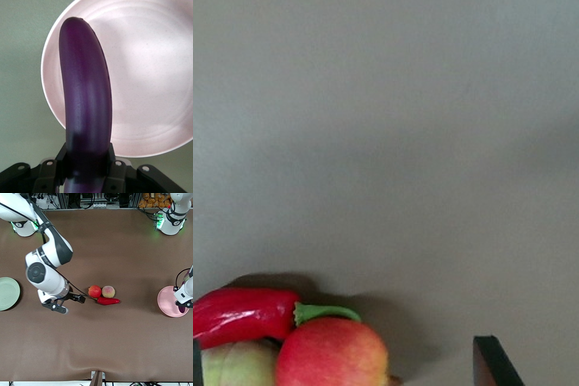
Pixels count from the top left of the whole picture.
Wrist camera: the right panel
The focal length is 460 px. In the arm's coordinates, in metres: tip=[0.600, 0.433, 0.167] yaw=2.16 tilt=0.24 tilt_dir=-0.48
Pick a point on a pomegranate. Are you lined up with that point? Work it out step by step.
Pomegranate: at (332, 374)
Where the gripper would land: (401, 210)
Offset right in the picture ≈ -0.035 m
Offset up in the picture ≈ -0.091 m
Picture right, in the arm's axes = (cos(yaw), sin(yaw)) = (cos(2.16), sin(2.16)) = (-0.556, 0.831)
Picture up, in the arm's axes = (-sin(yaw), cos(yaw)) = (-0.831, -0.556)
Move = offset right · picture right + offset up · picture up = -0.035 · (-0.556, 0.831) + (-0.091) · (-0.831, -0.556) = (0.095, 0.022) m
New position = tip + move = (0.600, 0.433) + (0.095, 0.022) = (0.695, 0.455) m
Distance to move = √(0.095² + 0.022²) = 0.098 m
Lined up (within 0.02 m)? 0.098 ≥ 0.02, so no
